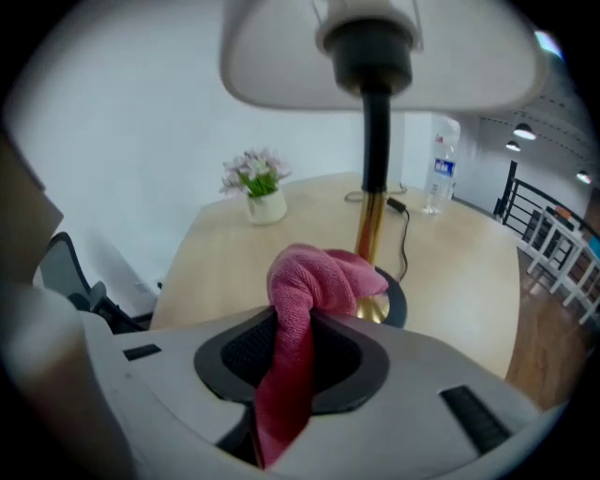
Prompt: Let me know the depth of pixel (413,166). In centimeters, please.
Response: 87.5 centimeters

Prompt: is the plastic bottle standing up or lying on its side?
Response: standing upright

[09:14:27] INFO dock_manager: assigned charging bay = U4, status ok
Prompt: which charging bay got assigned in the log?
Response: bay U4

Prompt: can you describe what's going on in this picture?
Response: a gripper is holding a pink cloth over a light wooden table. on the table there's a lamp with a gold and black stem, a small pot of flowers and a clear plastic bottle. behind it are white walls, an office chair on the left and railings on the right.

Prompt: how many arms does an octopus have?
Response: eight

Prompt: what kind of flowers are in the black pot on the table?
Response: the pot is actually white, and it holds pale pinkish flowers with green leaves.

